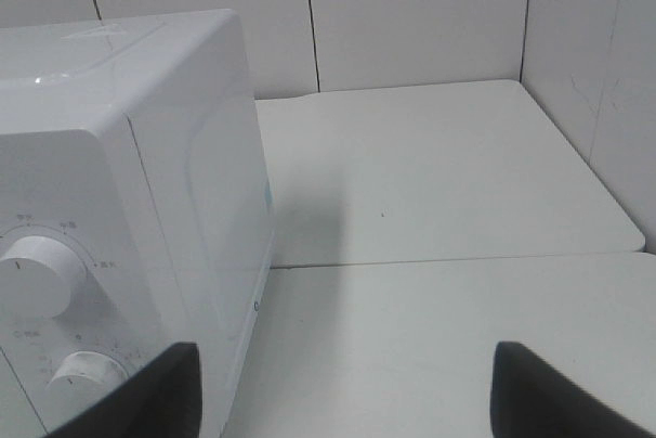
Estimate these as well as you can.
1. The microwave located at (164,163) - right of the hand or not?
no
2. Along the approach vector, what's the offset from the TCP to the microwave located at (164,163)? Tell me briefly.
The microwave located at (164,163) is 18.7 centimetres ahead.
